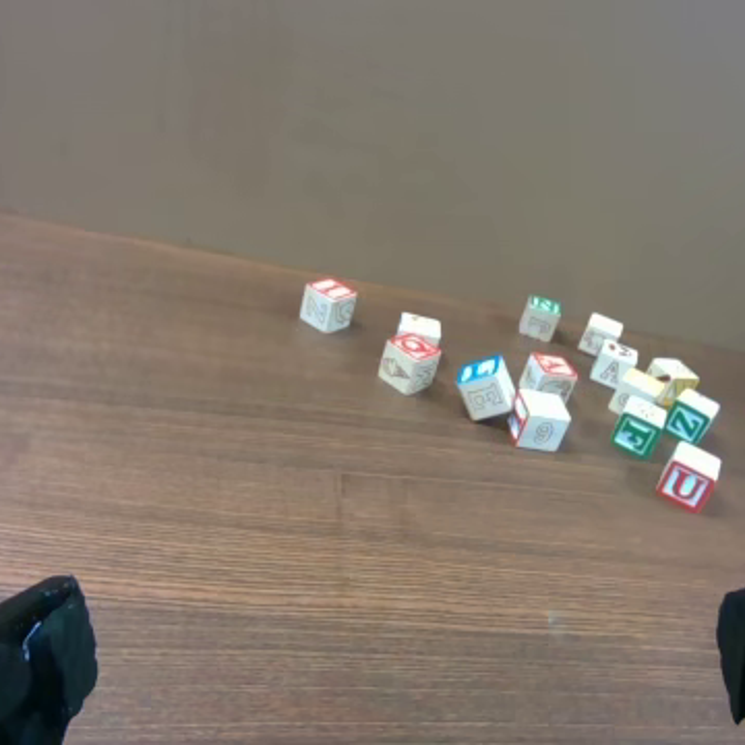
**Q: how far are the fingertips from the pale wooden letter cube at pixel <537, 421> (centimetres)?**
35.9

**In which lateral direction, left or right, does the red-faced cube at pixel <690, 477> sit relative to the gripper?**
right

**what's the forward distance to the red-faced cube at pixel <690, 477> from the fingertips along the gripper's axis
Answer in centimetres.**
29.7

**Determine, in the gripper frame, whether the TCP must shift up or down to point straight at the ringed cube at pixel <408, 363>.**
down

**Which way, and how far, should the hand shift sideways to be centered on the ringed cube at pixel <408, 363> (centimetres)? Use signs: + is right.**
-0.6

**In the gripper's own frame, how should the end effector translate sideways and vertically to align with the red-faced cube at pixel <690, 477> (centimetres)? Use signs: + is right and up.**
(18.0, -18.3)

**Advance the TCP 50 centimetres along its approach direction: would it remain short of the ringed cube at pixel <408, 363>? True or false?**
False.

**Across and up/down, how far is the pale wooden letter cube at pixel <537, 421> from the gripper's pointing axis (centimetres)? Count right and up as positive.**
(7.9, -15.1)

